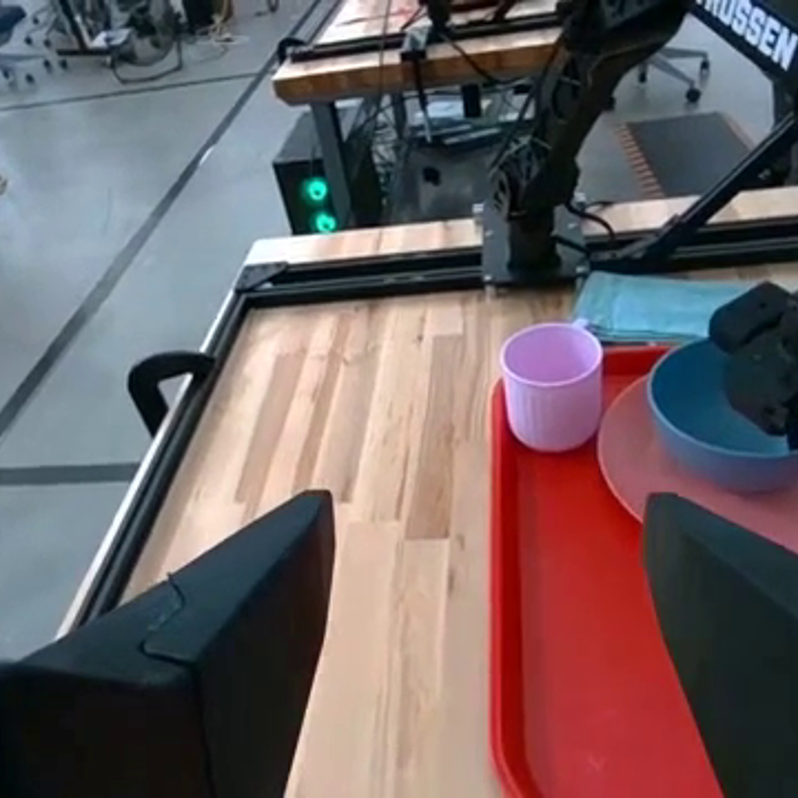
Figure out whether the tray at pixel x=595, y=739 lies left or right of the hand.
From what I can see, right.

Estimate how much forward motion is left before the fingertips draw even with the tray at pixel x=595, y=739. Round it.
27 cm ahead.

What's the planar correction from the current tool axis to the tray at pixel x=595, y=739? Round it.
Move the gripper 9 cm to the right and 31 cm down.

